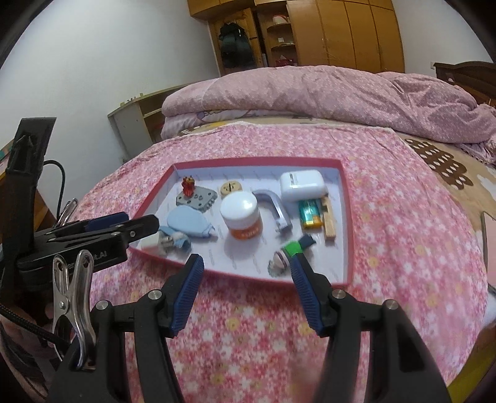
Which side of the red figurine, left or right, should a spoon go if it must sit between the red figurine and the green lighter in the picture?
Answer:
right
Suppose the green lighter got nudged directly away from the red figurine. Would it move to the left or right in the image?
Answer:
right
